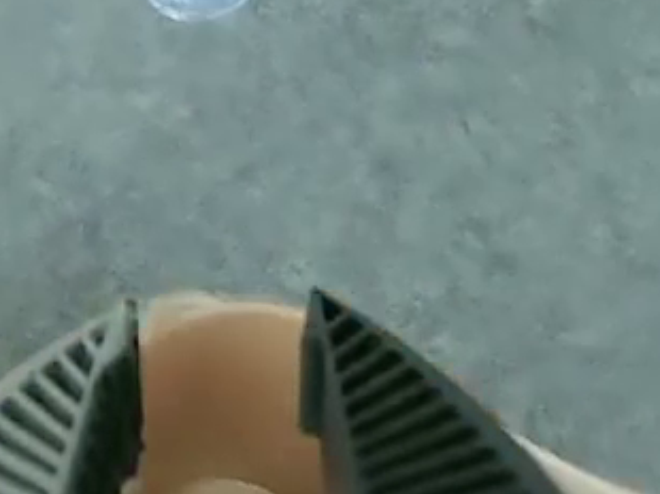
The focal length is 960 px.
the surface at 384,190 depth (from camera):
0.457 metres
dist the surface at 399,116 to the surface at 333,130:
0.035 metres
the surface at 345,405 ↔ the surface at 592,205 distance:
0.380 metres
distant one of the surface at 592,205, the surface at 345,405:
the surface at 592,205
